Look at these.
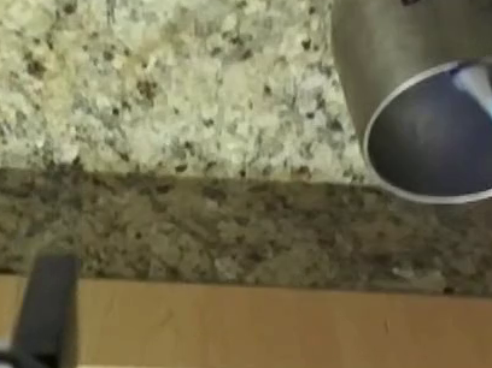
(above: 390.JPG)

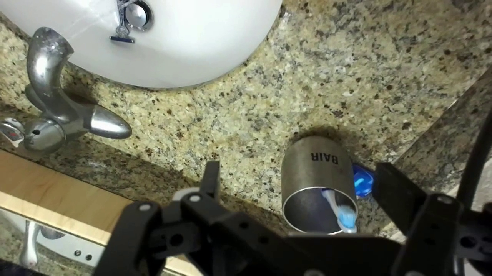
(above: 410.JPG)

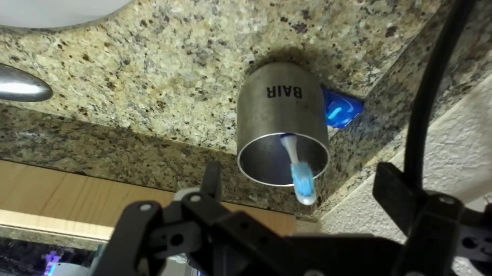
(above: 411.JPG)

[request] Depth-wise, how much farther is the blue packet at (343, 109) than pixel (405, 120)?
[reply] about 6cm
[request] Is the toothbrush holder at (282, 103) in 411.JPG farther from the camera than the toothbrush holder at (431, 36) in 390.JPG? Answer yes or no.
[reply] no
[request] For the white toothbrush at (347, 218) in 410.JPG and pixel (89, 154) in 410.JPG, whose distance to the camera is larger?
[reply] pixel (89, 154) in 410.JPG
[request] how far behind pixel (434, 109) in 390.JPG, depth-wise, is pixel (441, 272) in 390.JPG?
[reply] about 13cm
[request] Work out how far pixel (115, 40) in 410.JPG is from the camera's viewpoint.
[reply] about 35cm
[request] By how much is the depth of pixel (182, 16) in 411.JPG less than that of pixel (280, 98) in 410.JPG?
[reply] 9cm
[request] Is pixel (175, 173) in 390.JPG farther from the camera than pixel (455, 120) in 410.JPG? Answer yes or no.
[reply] yes
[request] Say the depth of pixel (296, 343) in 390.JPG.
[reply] about 45cm
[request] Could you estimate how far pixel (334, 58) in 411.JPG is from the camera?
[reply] about 28cm
